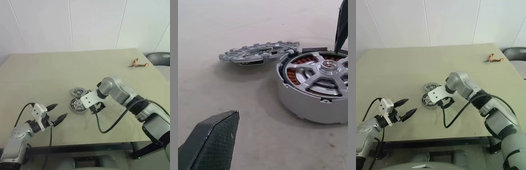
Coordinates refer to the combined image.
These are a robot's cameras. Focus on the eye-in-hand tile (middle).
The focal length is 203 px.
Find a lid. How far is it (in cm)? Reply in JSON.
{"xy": [257, 54], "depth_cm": 21.8}
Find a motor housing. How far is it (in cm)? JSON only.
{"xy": [326, 112], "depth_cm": 15.4}
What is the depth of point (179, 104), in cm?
18.3
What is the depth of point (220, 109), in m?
0.179
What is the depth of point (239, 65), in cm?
24.2
